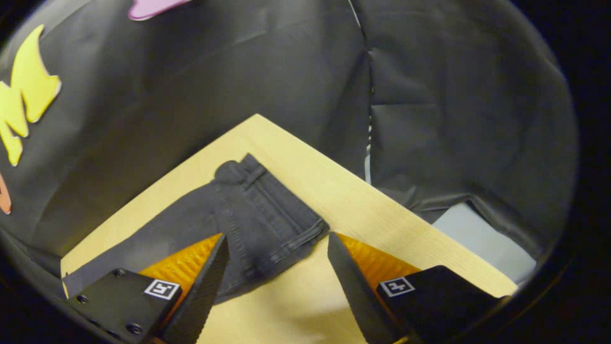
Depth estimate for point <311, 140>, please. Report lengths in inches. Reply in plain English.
From the viewpoint of this photo, point <311, 140> is 22.0 in away.
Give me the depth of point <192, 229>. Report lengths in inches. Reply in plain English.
Seen from the camera, point <192, 229> lies at a depth of 8.9 in.
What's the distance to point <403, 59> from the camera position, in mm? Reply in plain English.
Measured from the camera, point <403, 59> is 476 mm away.
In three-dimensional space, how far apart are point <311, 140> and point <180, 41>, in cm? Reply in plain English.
A string stretched from point <311, 140> to point <180, 41> would measure 43.1 cm.
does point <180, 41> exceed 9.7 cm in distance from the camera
Yes.
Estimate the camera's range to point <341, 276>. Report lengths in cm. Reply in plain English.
Point <341, 276> sits 11.2 cm from the camera.
